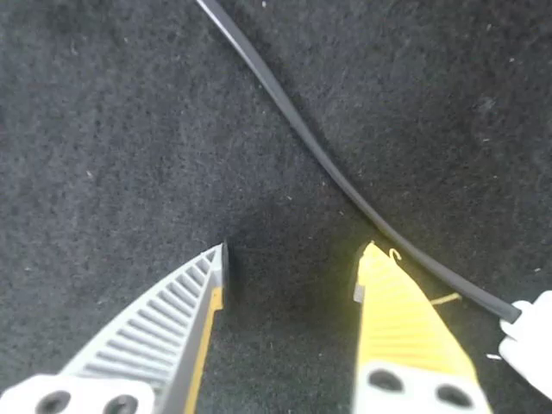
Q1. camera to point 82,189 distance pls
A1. ~10.9 centimeters

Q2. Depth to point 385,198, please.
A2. ~11.4 centimeters

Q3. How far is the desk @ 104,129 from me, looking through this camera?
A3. ~10.6 centimeters

